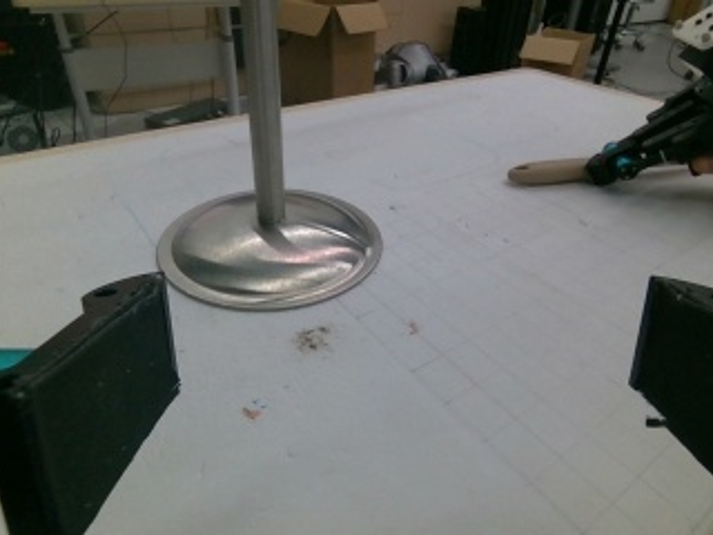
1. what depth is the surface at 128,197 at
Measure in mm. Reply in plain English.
The surface at 128,197 sits about 382 millimeters away.
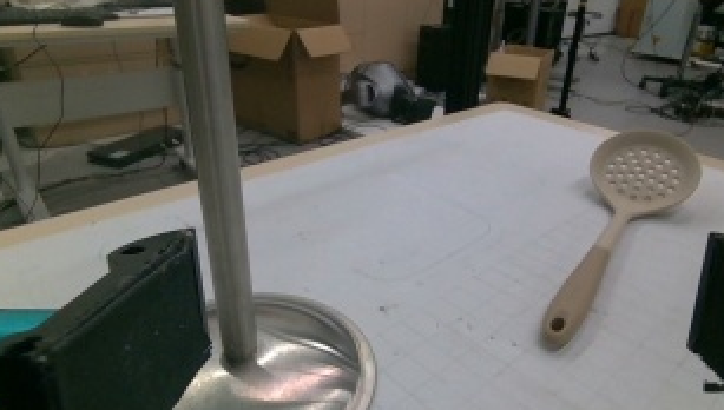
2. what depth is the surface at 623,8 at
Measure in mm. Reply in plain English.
The surface at 623,8 sits about 4133 millimeters away.
